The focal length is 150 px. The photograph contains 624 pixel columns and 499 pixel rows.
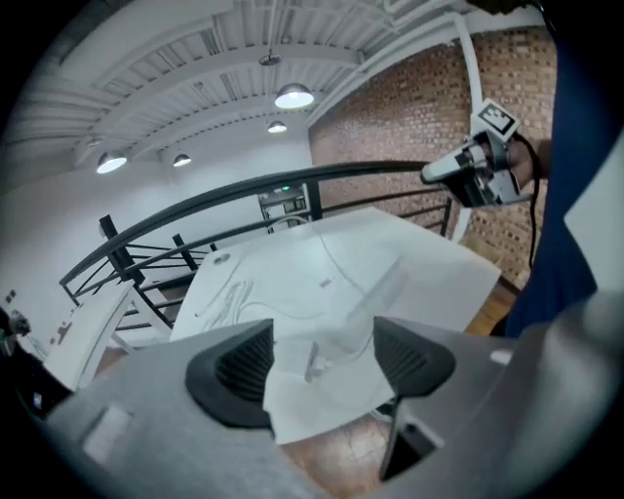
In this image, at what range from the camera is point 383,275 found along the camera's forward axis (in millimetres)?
299

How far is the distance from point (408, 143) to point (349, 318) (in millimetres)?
2330

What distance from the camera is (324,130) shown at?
3.47 meters

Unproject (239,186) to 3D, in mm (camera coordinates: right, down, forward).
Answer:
(-345, -278, 596)

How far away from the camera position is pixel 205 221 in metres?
3.69

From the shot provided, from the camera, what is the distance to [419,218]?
1889 mm

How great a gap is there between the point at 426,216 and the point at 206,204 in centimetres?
241.6

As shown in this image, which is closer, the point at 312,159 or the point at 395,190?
the point at 395,190

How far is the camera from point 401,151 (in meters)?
1.69

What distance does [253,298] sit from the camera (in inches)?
11.28

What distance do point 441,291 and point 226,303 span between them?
44.1 cm

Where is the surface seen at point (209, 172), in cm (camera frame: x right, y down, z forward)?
(-331.7, -237.2, 370.5)

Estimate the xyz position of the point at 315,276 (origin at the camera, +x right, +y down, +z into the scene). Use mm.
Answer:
(0, 65, 330)

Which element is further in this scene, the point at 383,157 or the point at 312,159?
the point at 312,159

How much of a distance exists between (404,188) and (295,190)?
415.3 cm

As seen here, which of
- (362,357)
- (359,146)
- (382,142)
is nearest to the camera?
(362,357)

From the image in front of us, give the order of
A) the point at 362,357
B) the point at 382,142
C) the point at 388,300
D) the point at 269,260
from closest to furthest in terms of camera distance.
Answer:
the point at 362,357, the point at 388,300, the point at 269,260, the point at 382,142

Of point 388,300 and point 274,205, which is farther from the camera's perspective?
point 274,205

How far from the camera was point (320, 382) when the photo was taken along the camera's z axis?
0.14 metres

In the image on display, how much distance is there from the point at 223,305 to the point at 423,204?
7.917 ft

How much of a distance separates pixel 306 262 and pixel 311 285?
8.6 centimetres

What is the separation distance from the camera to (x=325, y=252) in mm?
411

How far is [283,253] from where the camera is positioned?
1.433 ft
